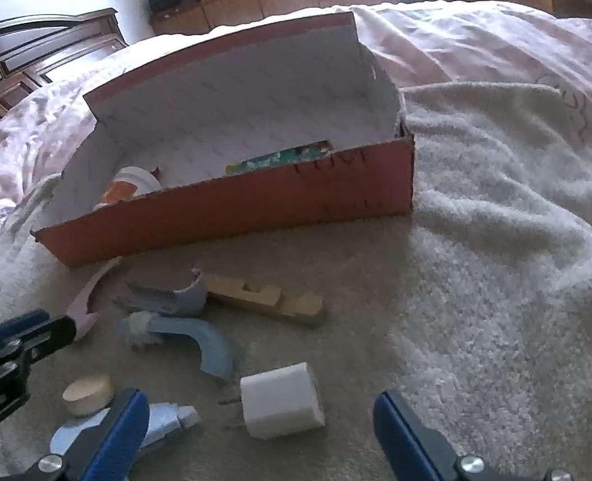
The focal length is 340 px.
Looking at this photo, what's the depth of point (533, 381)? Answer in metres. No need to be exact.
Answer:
0.12 m
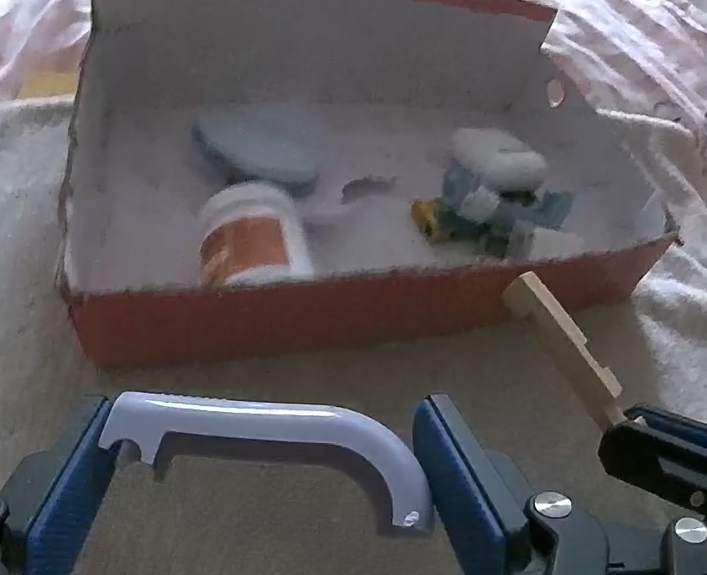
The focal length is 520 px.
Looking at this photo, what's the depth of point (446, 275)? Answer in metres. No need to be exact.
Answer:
0.18 m
